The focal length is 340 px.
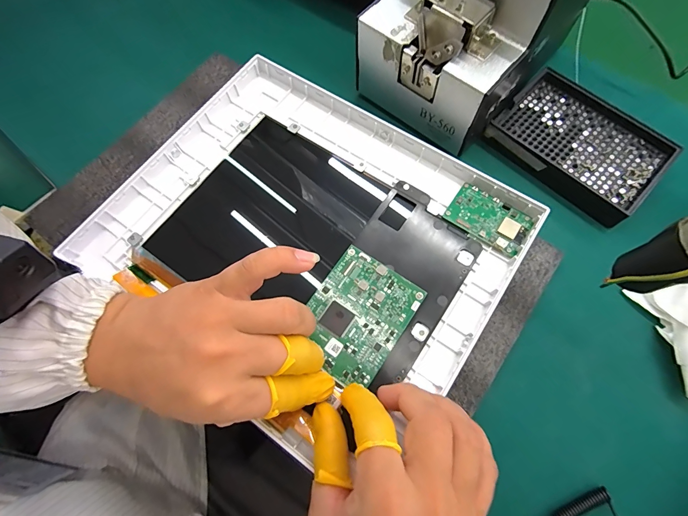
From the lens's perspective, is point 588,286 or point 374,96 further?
point 374,96

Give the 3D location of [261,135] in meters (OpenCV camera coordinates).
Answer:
(-0.278, -0.412, 1.135)

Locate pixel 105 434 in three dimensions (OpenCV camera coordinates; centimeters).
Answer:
(-28.1, 20.8, 39.9)

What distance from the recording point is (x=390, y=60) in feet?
0.916

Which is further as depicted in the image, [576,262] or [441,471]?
[576,262]

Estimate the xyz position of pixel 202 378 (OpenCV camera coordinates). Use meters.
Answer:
(-0.069, 0.059, 0.166)

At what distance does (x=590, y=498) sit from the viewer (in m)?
0.225

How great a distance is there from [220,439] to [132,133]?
397 millimetres

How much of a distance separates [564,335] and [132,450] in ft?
1.538

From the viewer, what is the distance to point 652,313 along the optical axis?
0.263 metres

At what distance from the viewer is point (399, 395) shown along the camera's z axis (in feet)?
0.663

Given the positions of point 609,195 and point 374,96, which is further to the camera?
point 374,96

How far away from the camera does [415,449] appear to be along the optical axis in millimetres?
177

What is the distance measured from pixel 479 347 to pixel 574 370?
0.078 meters

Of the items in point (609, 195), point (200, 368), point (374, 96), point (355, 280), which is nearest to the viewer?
point (200, 368)

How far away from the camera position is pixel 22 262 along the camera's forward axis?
0.159 metres

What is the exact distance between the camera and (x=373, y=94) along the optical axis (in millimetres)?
331

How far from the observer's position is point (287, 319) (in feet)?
0.592

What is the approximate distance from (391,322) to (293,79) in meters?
0.249

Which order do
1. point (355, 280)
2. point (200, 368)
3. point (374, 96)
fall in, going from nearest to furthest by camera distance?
point (200, 368), point (355, 280), point (374, 96)

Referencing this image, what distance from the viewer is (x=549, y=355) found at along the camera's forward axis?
10.27 inches

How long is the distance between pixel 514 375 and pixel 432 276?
97mm

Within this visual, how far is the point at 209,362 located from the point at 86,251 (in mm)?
208
